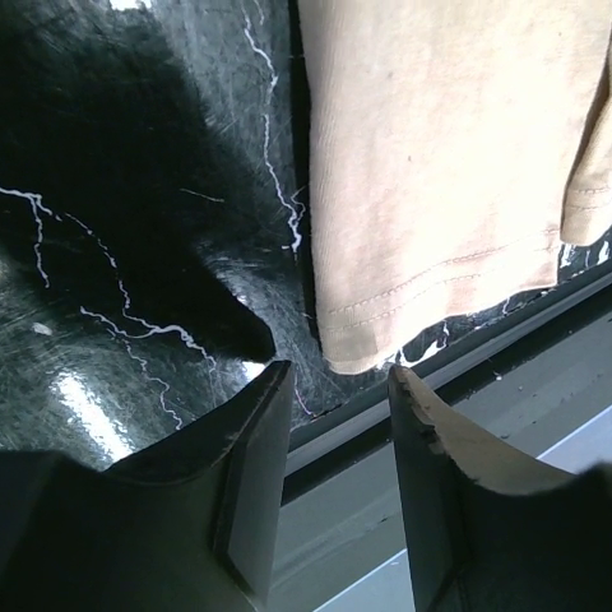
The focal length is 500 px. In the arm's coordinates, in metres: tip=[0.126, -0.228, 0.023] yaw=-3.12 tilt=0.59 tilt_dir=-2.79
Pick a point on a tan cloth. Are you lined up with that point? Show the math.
Tan cloth: at (455, 107)
Where the gripper would land: (326, 359)
Offset right in the image ~ 0.041 m
Offset up in the image ~ 0.070 m
Image right, in the arm's axes = (cos(yaw), sin(yaw)) = (cos(-3.12), sin(-3.12)) = (-1.000, -0.022)
Image up, in the arm's axes = (-sin(yaw), cos(yaw)) = (0.022, -1.000)
Move = offset right * image right + offset up * image up = 0.041 * (-1.000, -0.022) + 0.070 * (0.022, -1.000) = (-0.039, -0.071) m
New position = tip + move = (0.126, -0.228) + (-0.039, -0.071) = (0.087, -0.299) m
Distance to move = sqrt((-0.039)**2 + (-0.071)**2) = 0.081 m
Lined up (within 0.02 m)? 0.081 >= 0.02, so no
